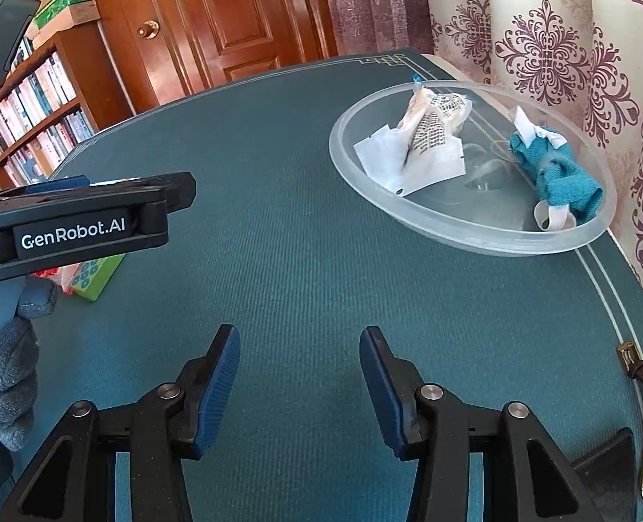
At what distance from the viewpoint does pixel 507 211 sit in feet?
0.60

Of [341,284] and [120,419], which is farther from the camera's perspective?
[341,284]

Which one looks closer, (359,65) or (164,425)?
(164,425)

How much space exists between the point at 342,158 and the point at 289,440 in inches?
6.47

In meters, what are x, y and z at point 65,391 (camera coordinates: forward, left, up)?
(0.144, 0.177, -0.095)

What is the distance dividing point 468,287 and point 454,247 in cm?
2.9

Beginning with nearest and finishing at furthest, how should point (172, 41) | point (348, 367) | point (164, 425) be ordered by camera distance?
point (164, 425) < point (348, 367) < point (172, 41)

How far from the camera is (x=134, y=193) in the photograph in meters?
0.08

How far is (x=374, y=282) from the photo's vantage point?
0.17m

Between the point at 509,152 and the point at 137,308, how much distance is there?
32.4 centimetres

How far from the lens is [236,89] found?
456 mm

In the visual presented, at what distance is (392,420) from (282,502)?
0.07 metres

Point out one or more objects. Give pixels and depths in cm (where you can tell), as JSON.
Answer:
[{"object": "white snack packet", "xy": [422, 143], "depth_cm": 19.0}, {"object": "clear plastic bowl", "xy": [347, 163]}]

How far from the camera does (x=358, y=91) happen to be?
0.35 m

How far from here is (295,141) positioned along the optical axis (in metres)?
0.29

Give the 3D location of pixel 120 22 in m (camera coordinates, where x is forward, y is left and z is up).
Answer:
(0.661, 0.697, 0.850)

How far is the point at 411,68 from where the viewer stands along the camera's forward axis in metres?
0.39

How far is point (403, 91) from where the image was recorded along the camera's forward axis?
0.854ft
